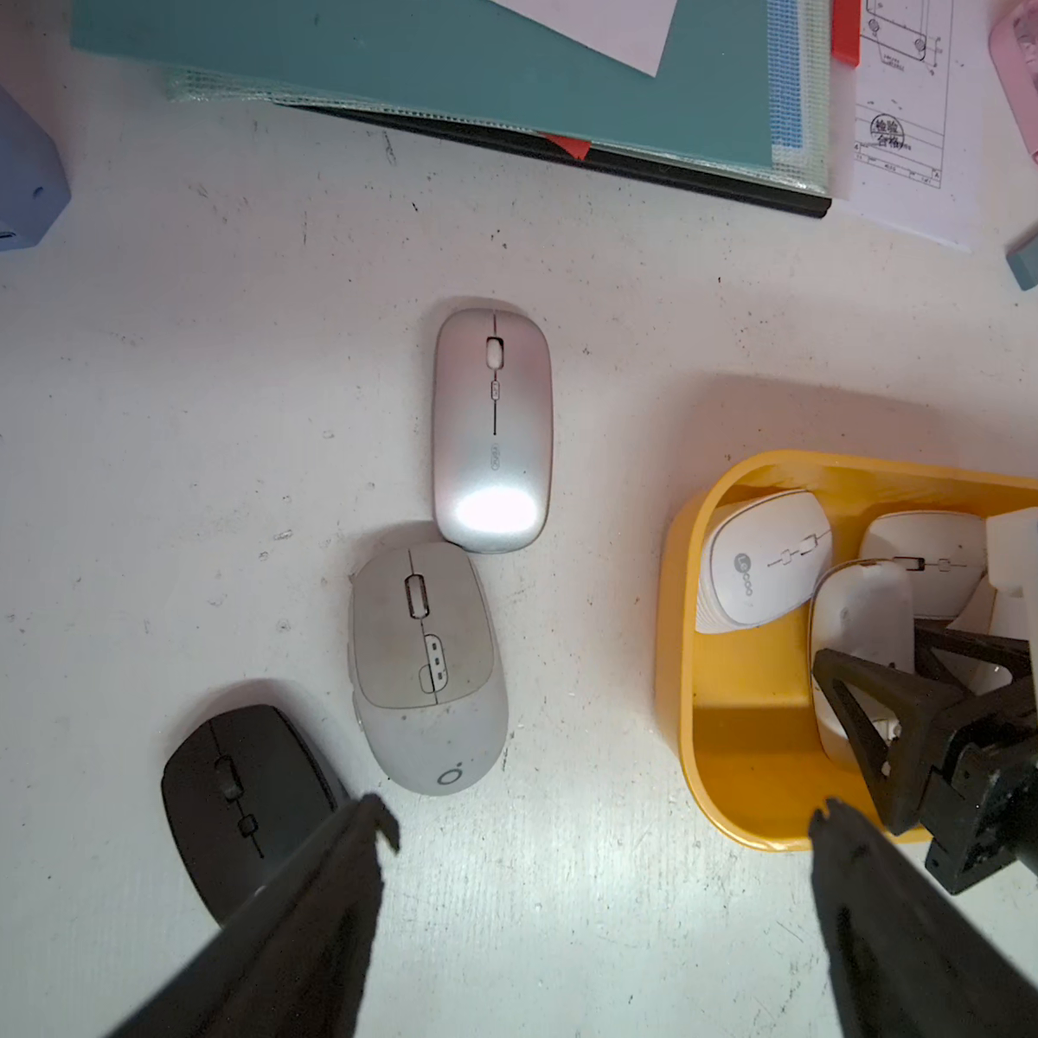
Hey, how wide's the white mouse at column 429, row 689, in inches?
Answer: ~2.4in
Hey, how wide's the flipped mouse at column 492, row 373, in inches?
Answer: ~2.2in
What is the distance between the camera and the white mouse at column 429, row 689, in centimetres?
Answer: ~24.4cm
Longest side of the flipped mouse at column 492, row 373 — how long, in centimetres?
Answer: ~10.9cm
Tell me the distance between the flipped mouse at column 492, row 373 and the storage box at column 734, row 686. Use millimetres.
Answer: ~201mm
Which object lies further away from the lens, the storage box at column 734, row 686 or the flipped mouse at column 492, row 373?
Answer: the storage box
